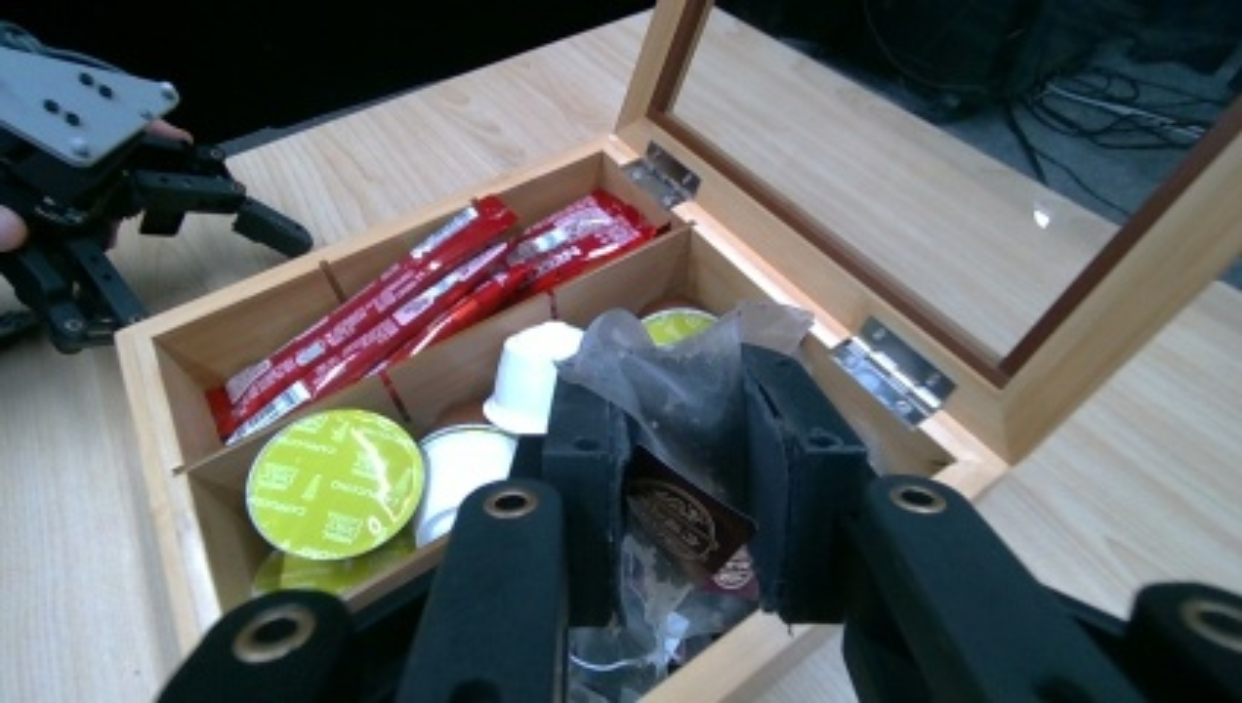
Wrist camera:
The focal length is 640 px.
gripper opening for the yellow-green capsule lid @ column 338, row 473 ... 2.1 in.
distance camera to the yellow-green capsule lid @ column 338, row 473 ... 8.1 in.
